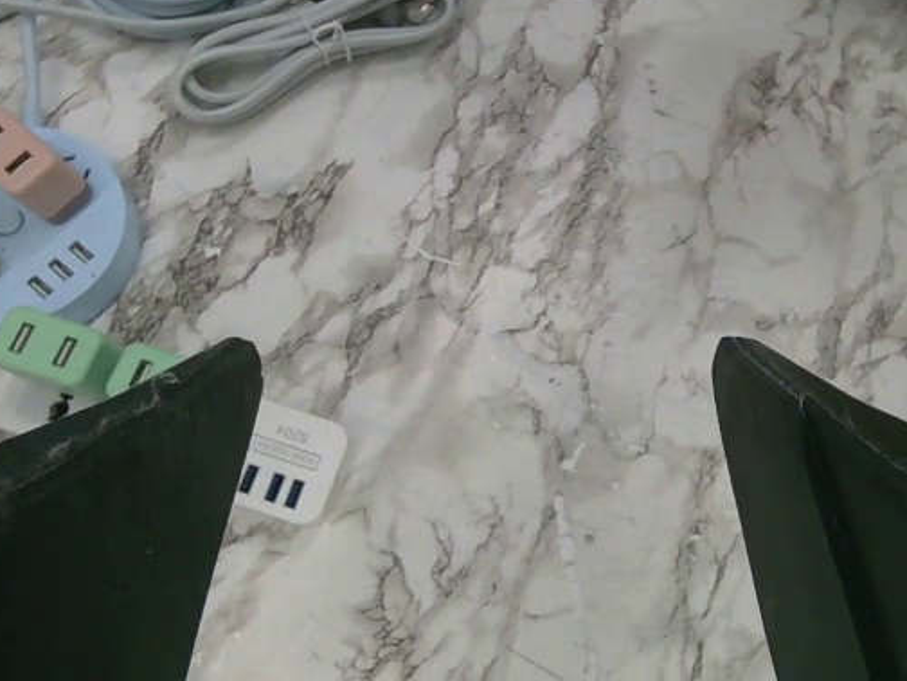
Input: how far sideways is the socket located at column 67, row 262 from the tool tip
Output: 21.5 cm left.
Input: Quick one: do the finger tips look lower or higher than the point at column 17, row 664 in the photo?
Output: Higher.
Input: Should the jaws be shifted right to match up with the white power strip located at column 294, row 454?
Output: No.
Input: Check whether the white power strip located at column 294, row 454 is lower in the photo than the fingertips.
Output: Yes.
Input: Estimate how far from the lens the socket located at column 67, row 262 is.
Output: Around 37.5 cm.
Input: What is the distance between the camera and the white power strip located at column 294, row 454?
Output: Around 36.2 cm.
